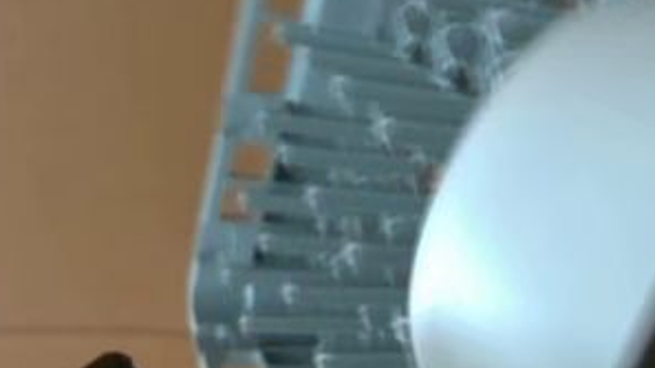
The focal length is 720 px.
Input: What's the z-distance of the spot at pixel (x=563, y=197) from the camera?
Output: The camera is 0.096 m from the spot at pixel (x=563, y=197).
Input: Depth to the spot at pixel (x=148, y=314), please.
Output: That's 0.607 m.
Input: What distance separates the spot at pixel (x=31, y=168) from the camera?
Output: Around 0.544 m.
